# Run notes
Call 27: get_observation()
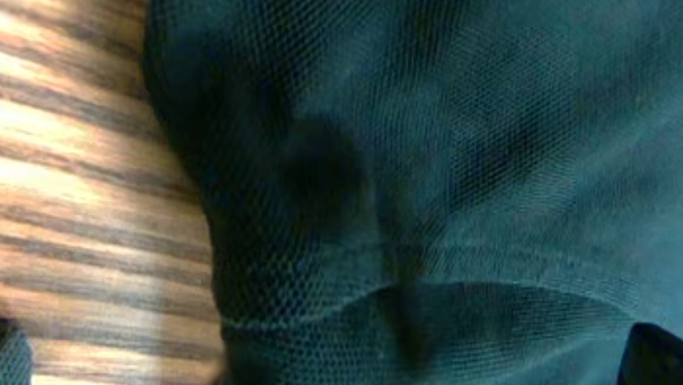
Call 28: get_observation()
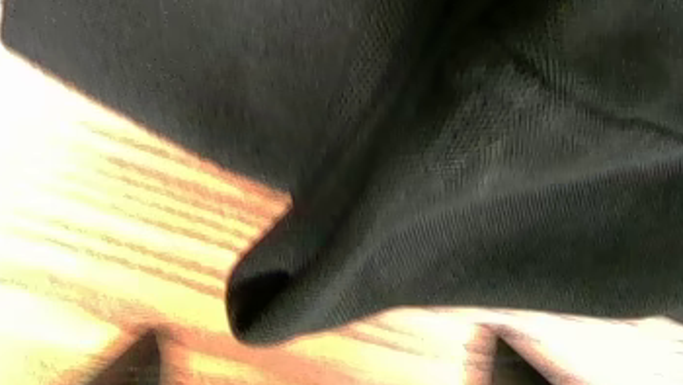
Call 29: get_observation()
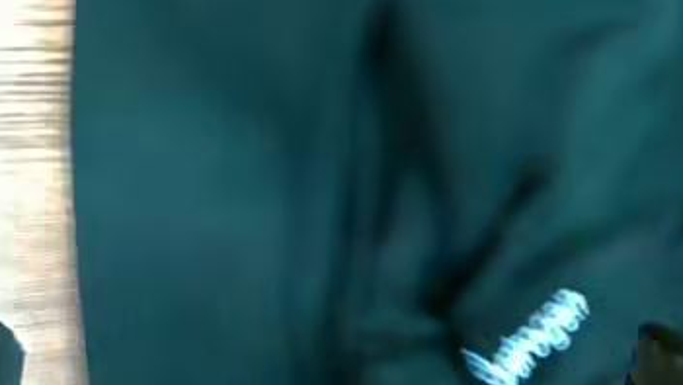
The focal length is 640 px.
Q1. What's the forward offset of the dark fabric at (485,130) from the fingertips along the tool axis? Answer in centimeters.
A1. 8.7

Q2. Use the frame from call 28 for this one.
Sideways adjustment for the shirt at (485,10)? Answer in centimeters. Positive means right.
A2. 3.0

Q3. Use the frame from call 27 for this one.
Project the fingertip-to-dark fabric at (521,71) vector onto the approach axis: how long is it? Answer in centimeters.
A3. 2.6

